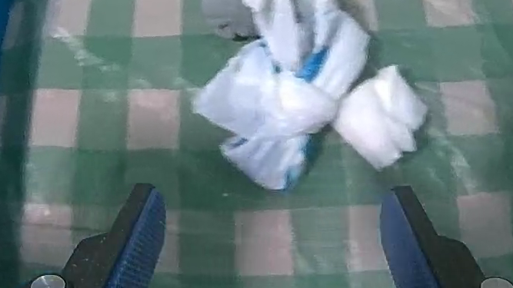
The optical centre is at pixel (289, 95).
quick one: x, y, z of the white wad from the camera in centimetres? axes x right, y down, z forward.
(5.6, 2.0, 22.9)
